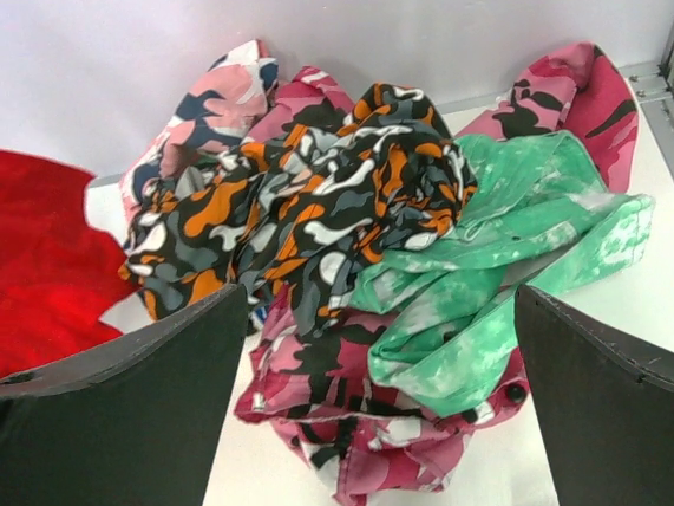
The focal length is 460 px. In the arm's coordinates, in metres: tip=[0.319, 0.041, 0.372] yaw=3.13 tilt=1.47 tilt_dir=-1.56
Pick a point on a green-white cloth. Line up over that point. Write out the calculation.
Green-white cloth: at (544, 225)
Where the gripper would land: (481, 457)
Gap right in the image ~ 0.089 m
Gap up in the image ~ 0.183 m
Image right, in the arm's axes = (cos(yaw), sin(yaw)) = (cos(3.13), sin(3.13)) = (-1.000, 0.012)
Image up, in the arm's axes = (-sin(yaw), cos(yaw)) = (-0.012, -1.000)
Move = gap right * image right + gap up * image up = 0.089 * (-1.000, 0.012) + 0.183 * (-0.012, -1.000) = (-0.091, -0.182) m
New position = tip + move = (0.319, 0.041) + (-0.091, -0.182) = (0.228, -0.141) m
Length of the move = sqrt((-0.091)**2 + (-0.182)**2) = 0.203 m
Lined up to begin with (within 0.02 m)? 0.203 >= 0.02, so no
